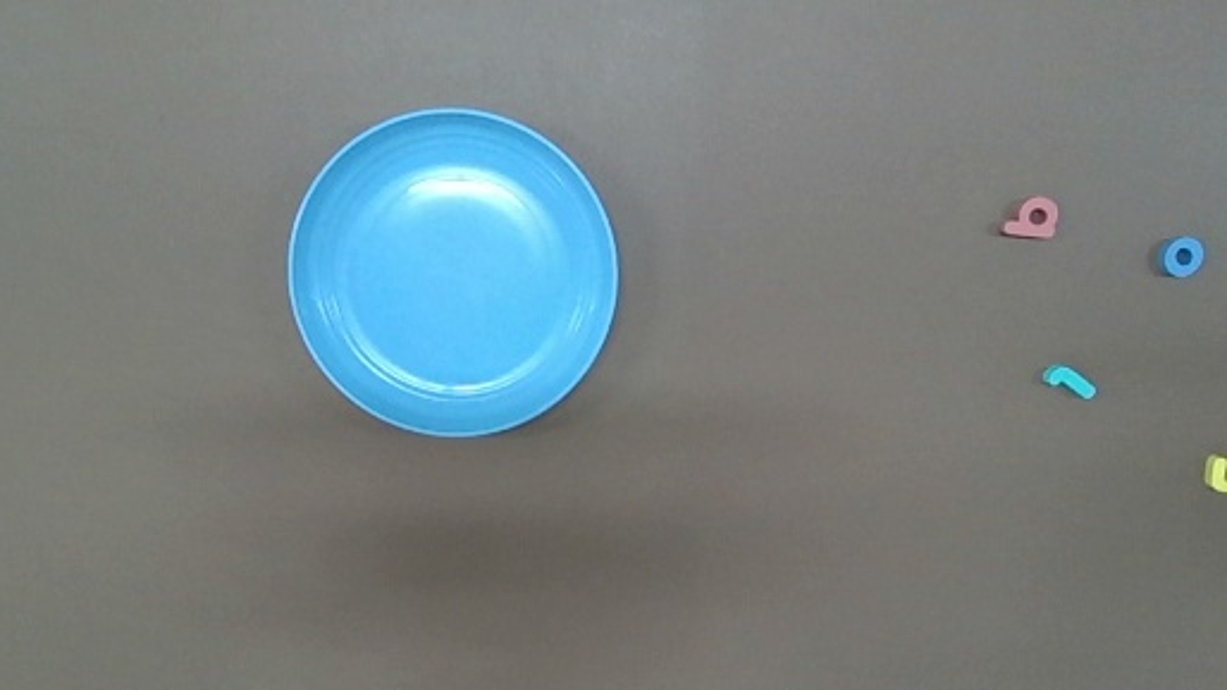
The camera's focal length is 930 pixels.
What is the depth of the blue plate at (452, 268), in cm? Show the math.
True span ≈ 19.7 cm
Opposite edges: (290, 273), (617, 273)
Span in pixels = 617 - 290 = 327 px
Depth = focal length * true span / span in pixels = 930 * 19.7 / 327 = 56.0 cm
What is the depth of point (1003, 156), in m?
0.574
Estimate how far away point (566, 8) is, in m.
0.551
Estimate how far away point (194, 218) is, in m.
0.570
